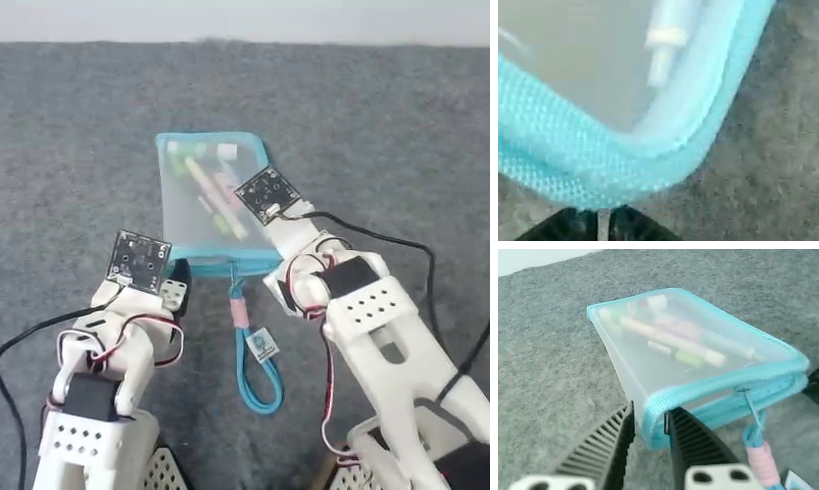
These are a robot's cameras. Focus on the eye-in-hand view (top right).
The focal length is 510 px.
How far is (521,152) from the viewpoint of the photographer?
0.359ft

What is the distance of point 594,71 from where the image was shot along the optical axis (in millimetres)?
164

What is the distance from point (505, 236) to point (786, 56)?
0.118m

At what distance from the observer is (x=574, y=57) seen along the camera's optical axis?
16.4 cm

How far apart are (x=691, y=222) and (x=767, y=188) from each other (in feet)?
0.099

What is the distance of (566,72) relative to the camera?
0.164 metres

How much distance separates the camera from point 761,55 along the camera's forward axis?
0.189m

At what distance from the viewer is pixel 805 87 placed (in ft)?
0.626

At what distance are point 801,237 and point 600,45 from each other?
0.100 m

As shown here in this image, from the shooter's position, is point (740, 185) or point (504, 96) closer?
point (504, 96)

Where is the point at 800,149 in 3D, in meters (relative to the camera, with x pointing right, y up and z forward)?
(0.051, -0.010, 0.189)

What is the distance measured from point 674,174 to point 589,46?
6.1 cm

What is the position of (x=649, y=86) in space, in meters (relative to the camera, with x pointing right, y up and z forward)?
(-0.003, 0.011, 0.167)

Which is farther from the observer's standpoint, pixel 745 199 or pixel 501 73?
pixel 745 199

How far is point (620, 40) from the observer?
0.166m

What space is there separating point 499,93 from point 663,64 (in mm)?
79

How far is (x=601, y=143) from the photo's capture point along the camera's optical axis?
106mm

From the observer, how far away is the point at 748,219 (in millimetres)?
185

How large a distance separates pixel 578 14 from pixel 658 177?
0.073m

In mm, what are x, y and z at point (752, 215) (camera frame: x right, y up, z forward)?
(34, -34, 186)
